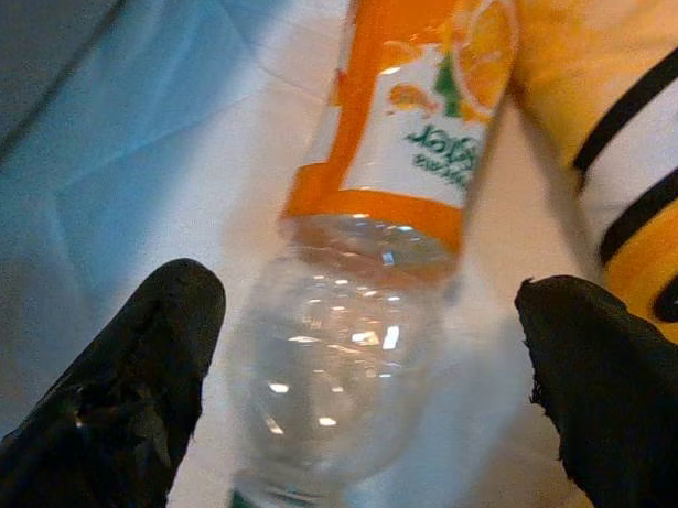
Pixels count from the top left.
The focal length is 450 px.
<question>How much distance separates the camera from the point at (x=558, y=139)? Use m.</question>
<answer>The camera is 0.130 m from the point at (x=558, y=139).</answer>
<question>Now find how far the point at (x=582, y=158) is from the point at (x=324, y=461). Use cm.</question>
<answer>I'd say 11.1 cm.</answer>
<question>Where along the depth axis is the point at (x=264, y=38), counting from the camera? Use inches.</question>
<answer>Estimated at 7.0 in.</answer>
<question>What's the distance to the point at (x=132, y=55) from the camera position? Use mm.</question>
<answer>178 mm.</answer>
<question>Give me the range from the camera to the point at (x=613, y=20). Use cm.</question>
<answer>11.5 cm or so.</answer>
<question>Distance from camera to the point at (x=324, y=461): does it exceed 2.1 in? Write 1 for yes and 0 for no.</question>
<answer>1</answer>
